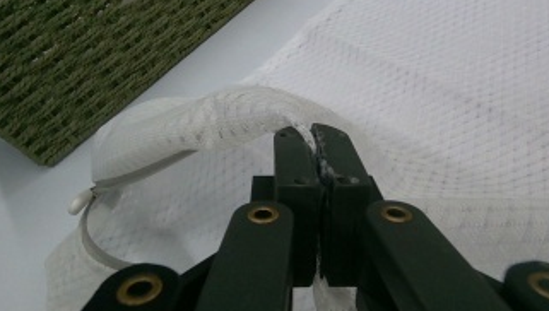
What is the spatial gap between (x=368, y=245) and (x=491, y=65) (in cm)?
20.9

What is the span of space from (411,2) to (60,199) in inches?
12.27

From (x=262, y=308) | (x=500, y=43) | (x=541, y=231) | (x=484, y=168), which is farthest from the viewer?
(x=500, y=43)

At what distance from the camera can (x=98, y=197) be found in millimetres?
236

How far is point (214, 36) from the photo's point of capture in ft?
1.136

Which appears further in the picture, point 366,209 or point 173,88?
point 173,88

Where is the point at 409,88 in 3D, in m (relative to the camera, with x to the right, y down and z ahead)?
(0.088, -0.044, 0.238)

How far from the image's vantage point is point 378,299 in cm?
6.9

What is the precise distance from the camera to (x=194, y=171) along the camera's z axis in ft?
0.756

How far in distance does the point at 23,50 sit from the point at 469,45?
0.996 ft

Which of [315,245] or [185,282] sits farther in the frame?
[315,245]

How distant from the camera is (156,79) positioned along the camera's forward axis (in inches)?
13.04

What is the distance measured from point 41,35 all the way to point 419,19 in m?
0.271

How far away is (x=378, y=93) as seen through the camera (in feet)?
0.801

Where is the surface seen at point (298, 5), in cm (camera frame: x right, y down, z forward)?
(2.2, -13.5, 33.1)

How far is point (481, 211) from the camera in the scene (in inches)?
6.94

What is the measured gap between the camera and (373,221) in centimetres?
7.1

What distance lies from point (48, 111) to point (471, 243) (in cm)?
29.9

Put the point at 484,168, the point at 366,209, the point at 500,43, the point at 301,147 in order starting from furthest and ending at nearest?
1. the point at 500,43
2. the point at 484,168
3. the point at 301,147
4. the point at 366,209

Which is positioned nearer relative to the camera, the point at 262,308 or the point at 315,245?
the point at 262,308

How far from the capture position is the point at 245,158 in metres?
0.224

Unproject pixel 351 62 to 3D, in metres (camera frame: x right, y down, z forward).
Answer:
(0.056, -0.068, 0.269)

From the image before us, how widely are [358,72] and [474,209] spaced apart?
12.4cm
